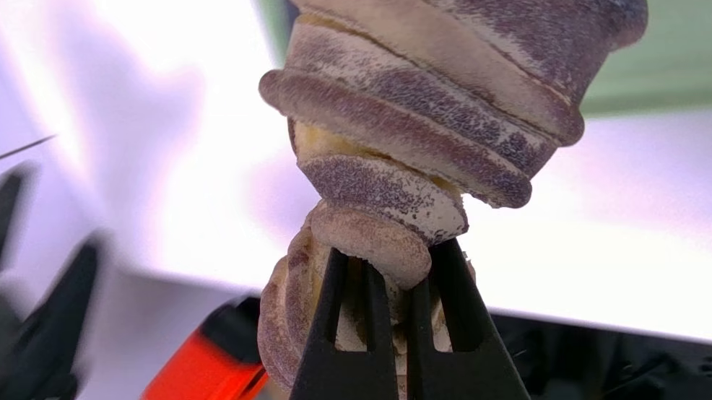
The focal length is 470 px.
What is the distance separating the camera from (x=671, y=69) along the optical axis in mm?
217

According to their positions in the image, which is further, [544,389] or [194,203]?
[194,203]

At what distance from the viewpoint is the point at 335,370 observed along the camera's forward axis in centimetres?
7.8

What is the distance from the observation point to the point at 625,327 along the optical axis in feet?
0.955

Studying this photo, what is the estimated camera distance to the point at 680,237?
250 millimetres

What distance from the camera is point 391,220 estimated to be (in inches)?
3.50

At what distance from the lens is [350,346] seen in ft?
0.330

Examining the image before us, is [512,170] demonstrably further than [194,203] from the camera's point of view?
No

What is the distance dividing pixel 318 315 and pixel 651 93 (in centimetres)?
21.3

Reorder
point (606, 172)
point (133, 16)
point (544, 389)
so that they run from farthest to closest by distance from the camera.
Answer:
point (133, 16) → point (544, 389) → point (606, 172)

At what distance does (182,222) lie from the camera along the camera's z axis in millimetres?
521

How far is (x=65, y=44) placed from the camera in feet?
1.577

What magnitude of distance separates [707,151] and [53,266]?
26.33 inches

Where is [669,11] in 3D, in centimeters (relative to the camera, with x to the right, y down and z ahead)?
(13.6, -8.1, 20.9)

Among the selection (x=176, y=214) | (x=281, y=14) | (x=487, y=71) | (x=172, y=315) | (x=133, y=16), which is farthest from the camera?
(x=172, y=315)

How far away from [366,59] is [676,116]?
0.210 meters

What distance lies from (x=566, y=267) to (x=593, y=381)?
13.7 centimetres

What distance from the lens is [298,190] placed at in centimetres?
39.3

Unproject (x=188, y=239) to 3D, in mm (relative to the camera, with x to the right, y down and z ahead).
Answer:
(-193, 45, 530)

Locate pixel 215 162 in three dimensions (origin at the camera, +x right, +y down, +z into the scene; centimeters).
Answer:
(-13.1, -3.5, 43.6)

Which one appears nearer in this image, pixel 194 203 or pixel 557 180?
pixel 557 180

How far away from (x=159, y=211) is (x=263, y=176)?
194mm

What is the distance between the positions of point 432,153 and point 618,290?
0.842ft
